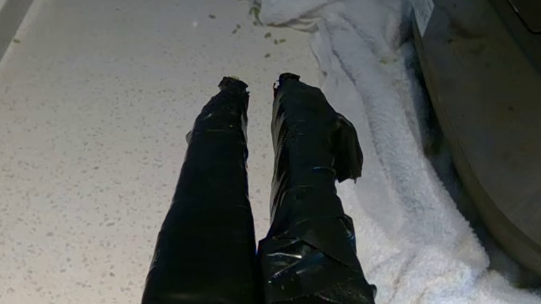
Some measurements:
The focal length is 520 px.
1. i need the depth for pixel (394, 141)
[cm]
roughly 42.7 cm
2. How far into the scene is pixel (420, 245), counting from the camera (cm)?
roughly 36.0 cm
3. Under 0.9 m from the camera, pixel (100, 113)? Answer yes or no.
yes
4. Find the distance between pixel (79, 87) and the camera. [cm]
roughly 44.7 cm
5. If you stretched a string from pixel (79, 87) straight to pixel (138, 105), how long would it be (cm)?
roughly 5.9 cm
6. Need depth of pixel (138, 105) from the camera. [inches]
roughly 17.4 in
